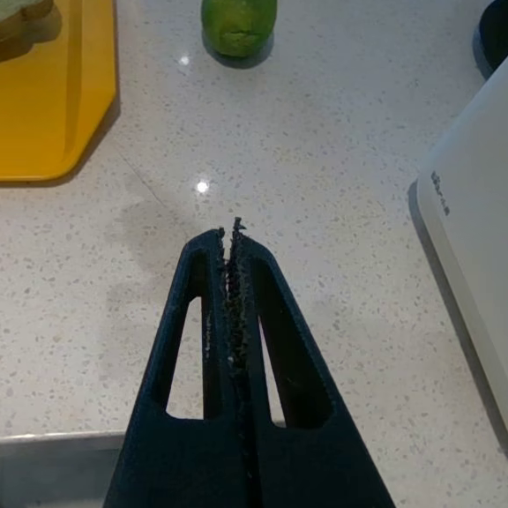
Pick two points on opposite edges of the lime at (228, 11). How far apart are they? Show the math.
Physical size ≈ 6.1 cm
Endpoints: (200, 11), (277, 11)
Apparent size = 277 − 200 = 77 px
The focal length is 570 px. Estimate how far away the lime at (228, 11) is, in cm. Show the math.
Distance from the camera = focal length × physical size ÷ apparent size = 570 × 6.1 ÷ 77 = 45.2 cm
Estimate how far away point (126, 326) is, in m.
0.357
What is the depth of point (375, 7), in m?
0.543
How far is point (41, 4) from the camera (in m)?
0.435
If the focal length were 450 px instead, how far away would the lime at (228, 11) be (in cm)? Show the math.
Distance from the camera = focal length × physical size ÷ apparent size = 450 × 6.1 ÷ 77 = 35.6 cm
